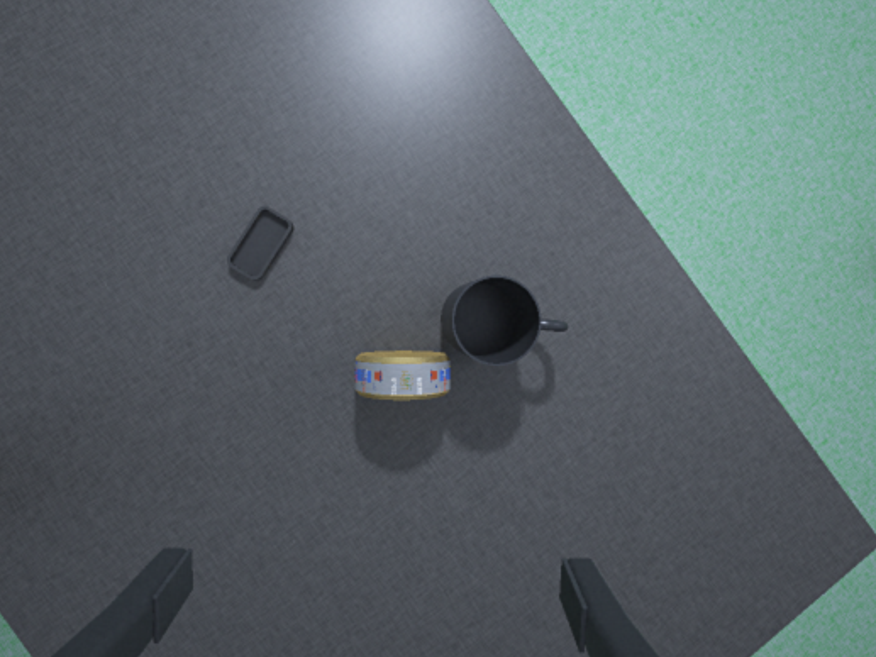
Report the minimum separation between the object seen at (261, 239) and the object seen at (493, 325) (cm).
16.4
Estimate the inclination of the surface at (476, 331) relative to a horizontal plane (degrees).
0
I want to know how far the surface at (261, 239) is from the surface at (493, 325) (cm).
24.0
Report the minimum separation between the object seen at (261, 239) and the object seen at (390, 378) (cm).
12.1
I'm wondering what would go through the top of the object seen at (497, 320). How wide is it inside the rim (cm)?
7.1
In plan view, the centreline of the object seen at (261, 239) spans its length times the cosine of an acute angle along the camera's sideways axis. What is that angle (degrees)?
59
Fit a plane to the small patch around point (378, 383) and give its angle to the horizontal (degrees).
30
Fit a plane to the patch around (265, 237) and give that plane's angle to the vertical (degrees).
90
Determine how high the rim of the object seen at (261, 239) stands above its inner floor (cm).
0.8
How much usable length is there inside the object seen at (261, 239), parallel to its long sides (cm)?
6.1
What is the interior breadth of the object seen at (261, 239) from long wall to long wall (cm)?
3.1
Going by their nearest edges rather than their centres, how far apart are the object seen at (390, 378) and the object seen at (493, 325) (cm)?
1.1
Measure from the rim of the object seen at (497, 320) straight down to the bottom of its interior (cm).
8.5
